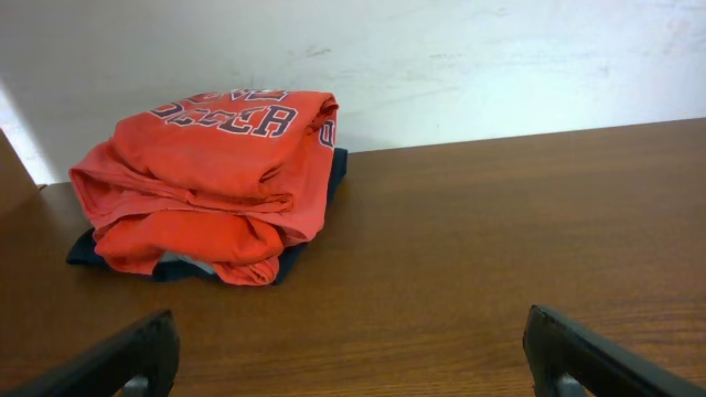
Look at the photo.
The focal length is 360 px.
- Fingers open to 10 cm. Is the red fabric at (200, 186) narrow enough for them? Write 1 for yes and 0 for no.
= 0
- To get to the dark garment at (170, 270), what vertical direction in the photo does the red fabric at (200, 186) need to move in?
= down
